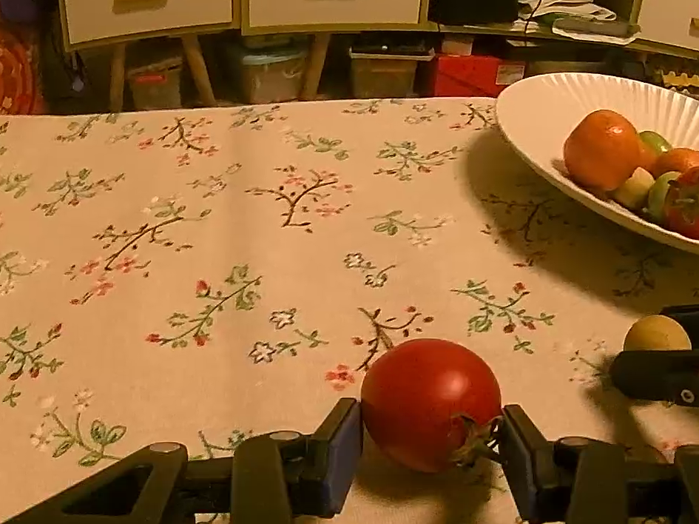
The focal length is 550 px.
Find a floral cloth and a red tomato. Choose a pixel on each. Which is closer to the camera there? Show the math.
Floral cloth: pixel (119, 283), depth ≈ 21.2 cm
Red tomato: pixel (427, 394), depth ≈ 14.0 cm
Depths: 14.0 < 21.2
Answer: red tomato
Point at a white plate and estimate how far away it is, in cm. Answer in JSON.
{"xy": [538, 113], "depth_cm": 32.1}
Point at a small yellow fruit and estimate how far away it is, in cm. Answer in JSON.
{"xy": [657, 334], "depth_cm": 19.3}
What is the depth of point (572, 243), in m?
0.271
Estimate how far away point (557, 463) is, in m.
0.109
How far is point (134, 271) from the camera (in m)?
0.219
